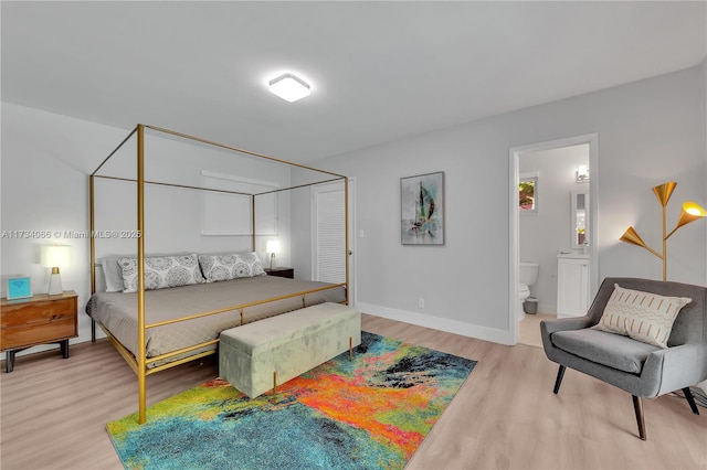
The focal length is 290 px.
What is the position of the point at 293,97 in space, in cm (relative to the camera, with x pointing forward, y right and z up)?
(252, -51, 118)

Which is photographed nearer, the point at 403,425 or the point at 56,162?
the point at 403,425

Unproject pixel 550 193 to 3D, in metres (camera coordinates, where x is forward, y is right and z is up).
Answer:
(4.36, 2.92, 0.61)

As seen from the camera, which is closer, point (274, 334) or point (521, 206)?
point (274, 334)

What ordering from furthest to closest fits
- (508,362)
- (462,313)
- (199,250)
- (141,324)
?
(199,250)
(462,313)
(508,362)
(141,324)

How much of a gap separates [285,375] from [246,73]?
7.77 ft

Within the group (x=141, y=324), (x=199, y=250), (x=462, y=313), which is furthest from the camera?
(x=199, y=250)

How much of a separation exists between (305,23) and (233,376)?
2395mm

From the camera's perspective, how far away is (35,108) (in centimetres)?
298

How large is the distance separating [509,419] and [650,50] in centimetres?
276

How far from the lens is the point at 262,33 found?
74.7 inches

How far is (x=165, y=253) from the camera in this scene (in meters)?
3.84

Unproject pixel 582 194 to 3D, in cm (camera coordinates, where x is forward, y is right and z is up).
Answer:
(411, 320, 56)

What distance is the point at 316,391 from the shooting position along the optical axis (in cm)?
228

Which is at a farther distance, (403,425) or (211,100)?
(211,100)

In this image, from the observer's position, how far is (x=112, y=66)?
7.39 ft

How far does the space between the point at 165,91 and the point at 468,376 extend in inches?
143

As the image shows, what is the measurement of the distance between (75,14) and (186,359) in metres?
2.27

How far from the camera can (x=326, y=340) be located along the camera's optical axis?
2506 mm

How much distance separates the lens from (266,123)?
3412 millimetres

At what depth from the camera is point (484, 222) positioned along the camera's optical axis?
11.0ft

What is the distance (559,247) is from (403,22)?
12.8 ft

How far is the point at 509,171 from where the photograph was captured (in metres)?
3.16
